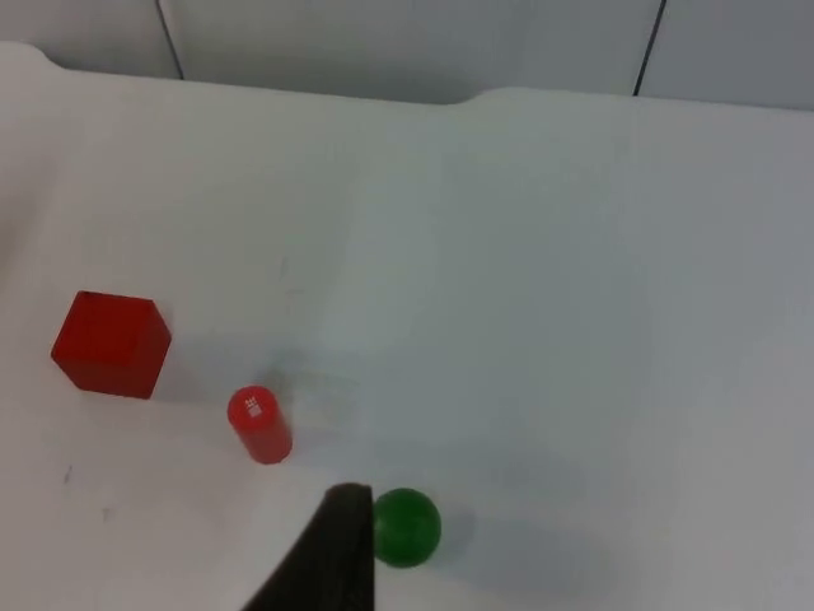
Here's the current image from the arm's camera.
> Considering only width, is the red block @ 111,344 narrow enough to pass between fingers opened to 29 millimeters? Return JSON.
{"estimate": false}
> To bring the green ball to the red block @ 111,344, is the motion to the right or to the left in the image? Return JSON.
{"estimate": "left"}
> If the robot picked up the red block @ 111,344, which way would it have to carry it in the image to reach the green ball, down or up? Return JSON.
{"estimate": "down"}
